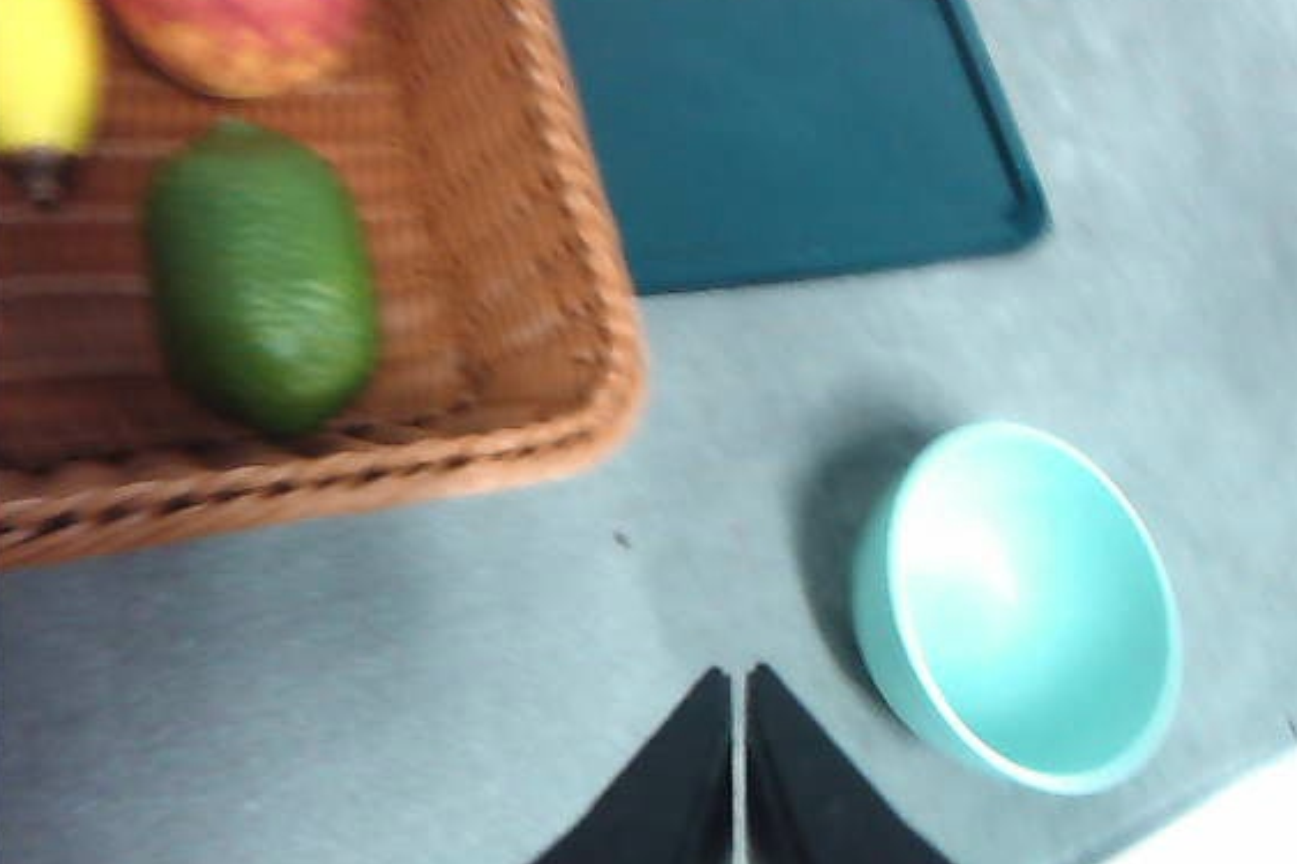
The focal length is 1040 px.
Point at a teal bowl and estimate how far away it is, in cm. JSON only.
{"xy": [1017, 600], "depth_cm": 41.1}
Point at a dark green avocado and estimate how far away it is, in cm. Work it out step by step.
Position in the image: (266, 277)
Endpoints: (238, 123), (285, 435)
Size in the image = √((285 − 238)² + (435 − 123)²) = 316 px
True size ≈ 8.3 cm
Distance from the camera = focal length × true size ÷ size in the image = 1040 × 8.3 ÷ 316 = 27.3 cm
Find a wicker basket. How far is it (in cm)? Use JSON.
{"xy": [528, 238], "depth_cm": 31.2}
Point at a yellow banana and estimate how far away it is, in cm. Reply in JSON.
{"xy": [38, 28], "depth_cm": 25.8}
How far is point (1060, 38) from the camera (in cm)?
55.9
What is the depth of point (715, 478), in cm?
36.5
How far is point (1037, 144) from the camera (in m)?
0.520
